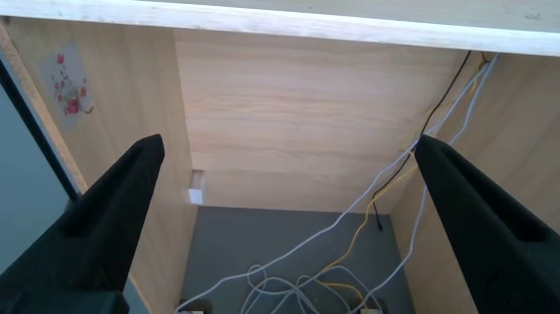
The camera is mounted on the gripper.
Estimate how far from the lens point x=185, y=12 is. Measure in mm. 242
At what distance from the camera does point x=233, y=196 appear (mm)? 1187
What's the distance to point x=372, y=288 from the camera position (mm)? 1094
